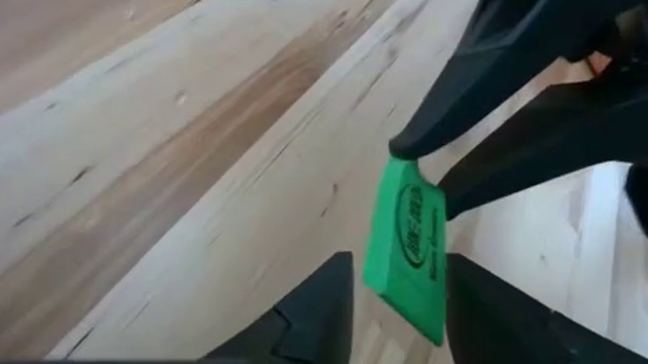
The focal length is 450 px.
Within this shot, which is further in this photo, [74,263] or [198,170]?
[198,170]

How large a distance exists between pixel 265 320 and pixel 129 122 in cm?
7.5

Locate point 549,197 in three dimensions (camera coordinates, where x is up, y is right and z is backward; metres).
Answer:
(-0.009, 0.132, -0.251)

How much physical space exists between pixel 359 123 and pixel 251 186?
2.22 inches

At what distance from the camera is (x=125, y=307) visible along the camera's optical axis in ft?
0.349

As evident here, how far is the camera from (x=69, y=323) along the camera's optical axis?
0.099m

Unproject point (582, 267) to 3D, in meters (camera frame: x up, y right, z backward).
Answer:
(-0.051, 0.152, -0.250)

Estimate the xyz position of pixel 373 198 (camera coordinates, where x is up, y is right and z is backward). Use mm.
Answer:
(-6, 18, -165)

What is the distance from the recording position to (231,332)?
11.9 cm

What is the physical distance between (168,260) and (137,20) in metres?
0.069

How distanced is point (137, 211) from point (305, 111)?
0.067 meters

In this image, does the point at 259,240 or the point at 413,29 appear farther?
the point at 413,29

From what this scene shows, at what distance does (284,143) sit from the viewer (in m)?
0.149

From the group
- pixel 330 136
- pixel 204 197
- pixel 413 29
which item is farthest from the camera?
pixel 413 29

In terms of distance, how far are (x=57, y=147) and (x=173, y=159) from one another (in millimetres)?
27

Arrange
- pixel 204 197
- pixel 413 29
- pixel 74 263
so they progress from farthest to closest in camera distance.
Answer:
pixel 413 29
pixel 204 197
pixel 74 263

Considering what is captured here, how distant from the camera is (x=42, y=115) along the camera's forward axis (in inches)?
4.33

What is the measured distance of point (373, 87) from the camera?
7.33 inches

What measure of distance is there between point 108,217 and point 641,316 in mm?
326

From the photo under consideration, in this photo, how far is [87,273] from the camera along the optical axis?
10.4 centimetres

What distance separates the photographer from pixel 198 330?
11.4cm

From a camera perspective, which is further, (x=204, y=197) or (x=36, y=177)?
(x=204, y=197)

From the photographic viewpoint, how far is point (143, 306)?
10.9 centimetres
